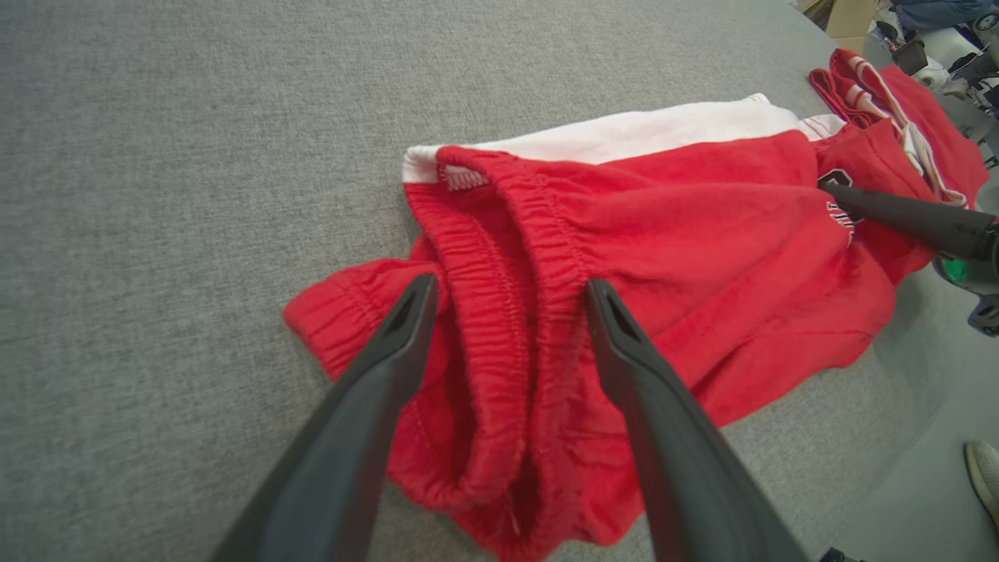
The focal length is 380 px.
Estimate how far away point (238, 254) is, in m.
0.112
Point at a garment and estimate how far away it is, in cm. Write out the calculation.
Pixel: (664, 201)
Edge pixels: (518, 137), (732, 420)
Apparent span = √((732 − 518)² + (420 − 137)²) = 355 px
Real span ≈ 14.3 cm
Distance = focal length × real span ÷ apparent span = 380 × 14.3 ÷ 355 = 15.3 cm
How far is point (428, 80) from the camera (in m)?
0.166
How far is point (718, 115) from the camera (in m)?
0.214
